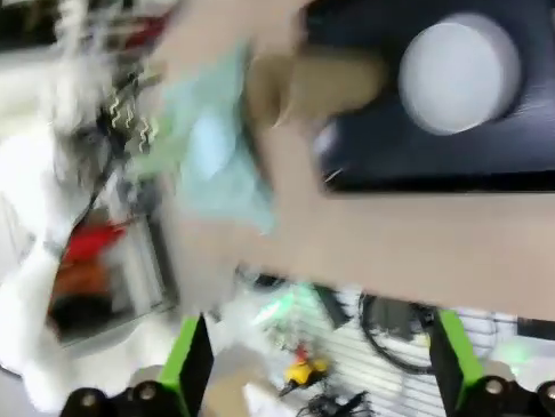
**Distance, the black tray at (458, 162) to point (120, 192)?**
375.0 cm

**Okay, how far behind point (490, 335) does point (120, 192) sit?**
316.1 cm

**Tell me the distance between point (95, 342) and point (497, 186).**
427.5 cm

**Which is the more faraway one, the black tray at (458, 162) or point (520, 144)?**
the black tray at (458, 162)

**What's the z-distance of point (497, 186) from the camera?**
40.6 cm

